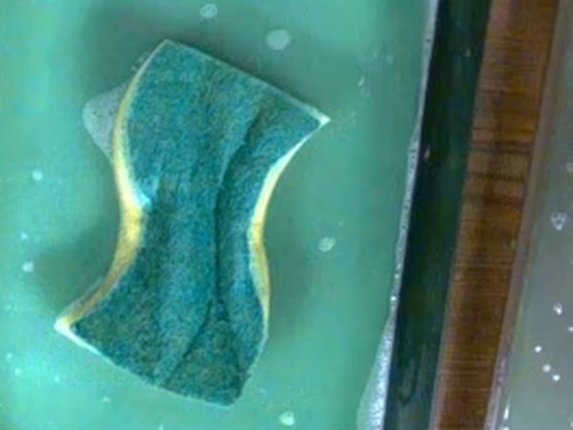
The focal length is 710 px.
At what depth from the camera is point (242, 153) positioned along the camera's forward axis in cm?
25.9

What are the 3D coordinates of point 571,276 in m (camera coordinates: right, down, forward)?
(0.124, 0.027, 0.304)

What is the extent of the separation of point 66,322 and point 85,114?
78mm

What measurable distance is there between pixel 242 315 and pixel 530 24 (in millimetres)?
170

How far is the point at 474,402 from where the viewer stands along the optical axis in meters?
0.299

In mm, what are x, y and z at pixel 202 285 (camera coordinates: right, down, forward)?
(-31, 26, 258)

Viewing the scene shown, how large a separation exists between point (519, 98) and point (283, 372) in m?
0.150

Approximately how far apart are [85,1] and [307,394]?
175 millimetres

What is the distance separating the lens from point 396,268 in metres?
0.286

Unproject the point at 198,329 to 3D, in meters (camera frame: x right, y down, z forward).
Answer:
(-0.032, 0.042, 0.259)

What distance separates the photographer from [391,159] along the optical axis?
284mm

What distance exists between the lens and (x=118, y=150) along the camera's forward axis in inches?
10.10

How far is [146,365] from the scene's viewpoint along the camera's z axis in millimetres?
256

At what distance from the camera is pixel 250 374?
0.919ft

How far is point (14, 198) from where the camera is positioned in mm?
265

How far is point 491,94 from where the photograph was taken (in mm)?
293

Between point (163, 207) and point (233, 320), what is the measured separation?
49mm

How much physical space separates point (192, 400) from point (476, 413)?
121mm
